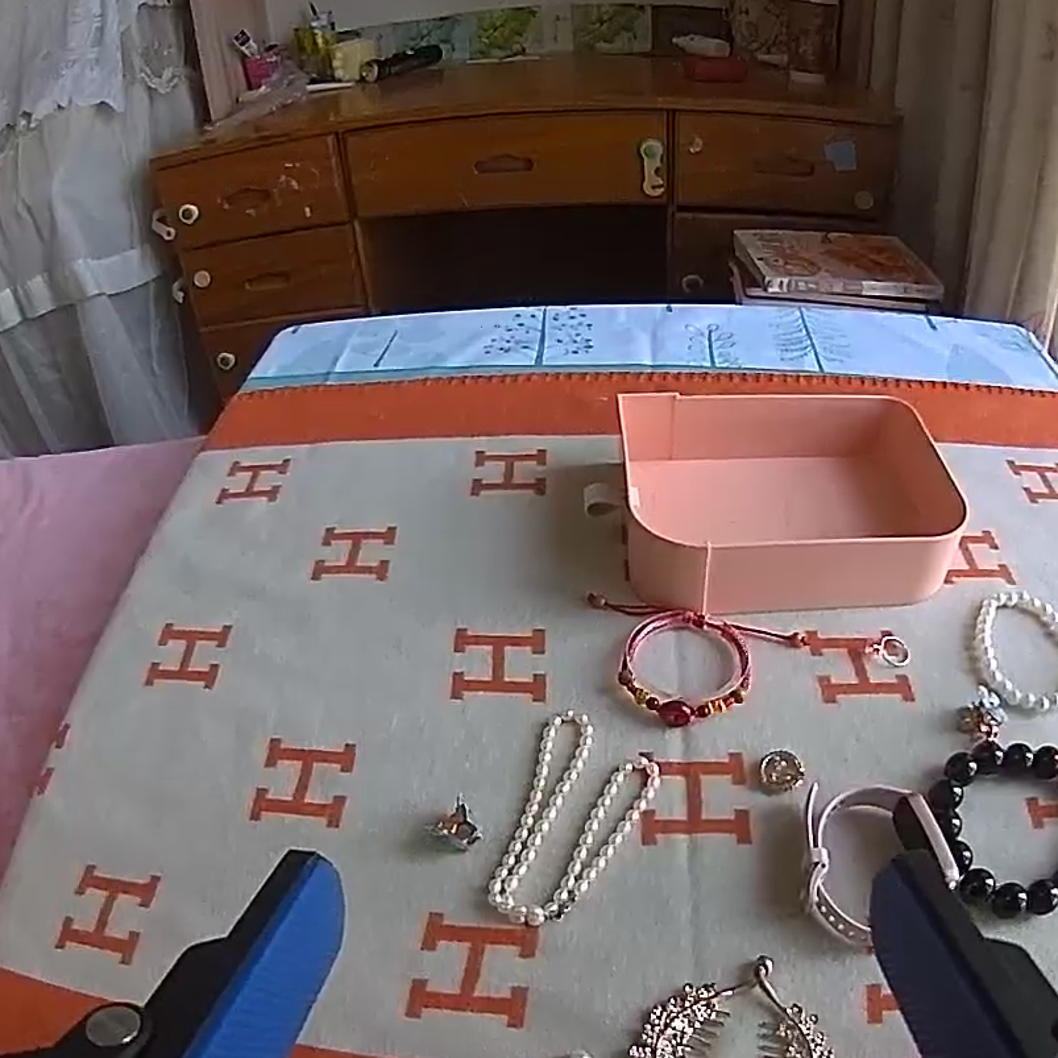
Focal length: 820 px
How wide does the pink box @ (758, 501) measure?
19 centimeters

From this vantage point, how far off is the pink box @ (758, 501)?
46 centimeters

